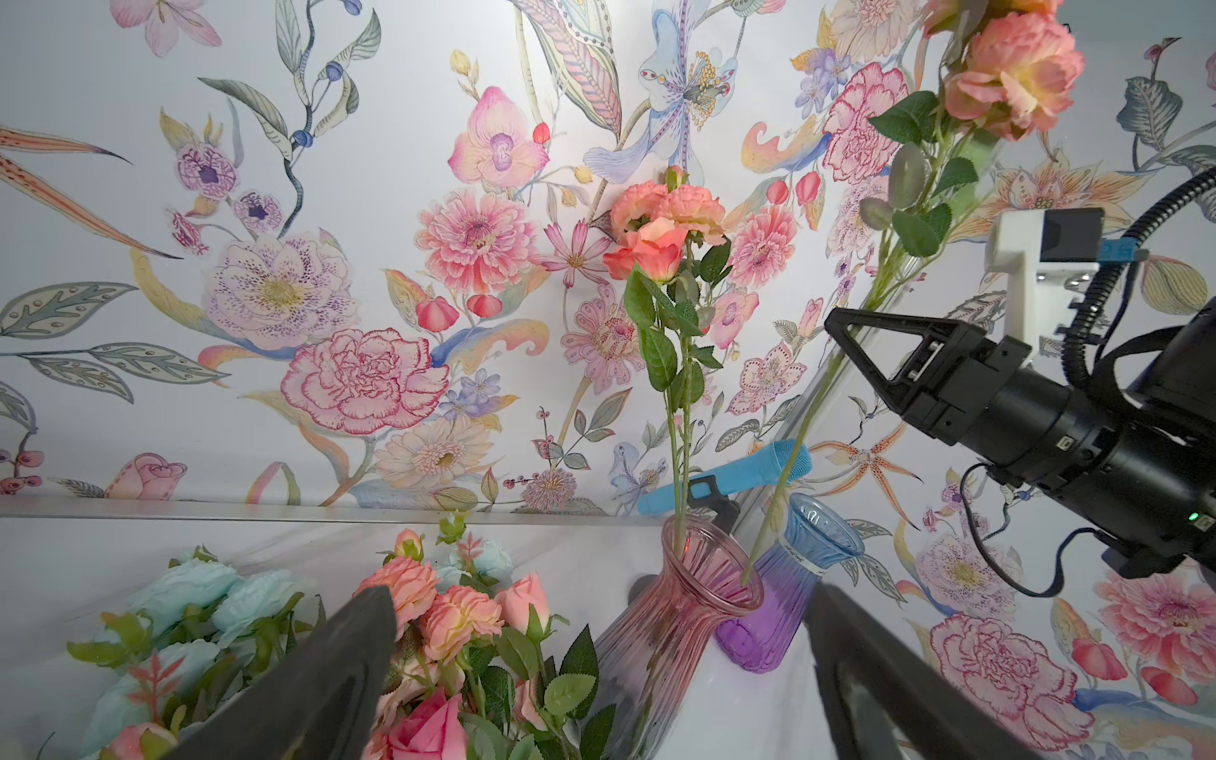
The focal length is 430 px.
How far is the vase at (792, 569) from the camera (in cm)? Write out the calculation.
Physical span ≈ 23.5 cm
Edge pixels: (728, 656), (835, 513)
Span in the image = √((835 − 728)² + (656 − 513)²) = 179 px
Distance from the camera = focal length × physical span / span in the image = 430 × 23.5 / 179 = 56.5 cm
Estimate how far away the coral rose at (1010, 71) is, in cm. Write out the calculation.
Physical span ≈ 6.8 cm
Edge pixels: (971, 45), (1065, 109)
Span in the image = √((1065 − 971)² + (109 − 45)²) = 114 px
Distance from the camera = focal length × physical span / span in the image = 430 × 6.8 / 114 = 25.6 cm
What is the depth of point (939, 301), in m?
0.727
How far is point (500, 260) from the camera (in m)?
0.474
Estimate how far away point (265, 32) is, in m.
0.320
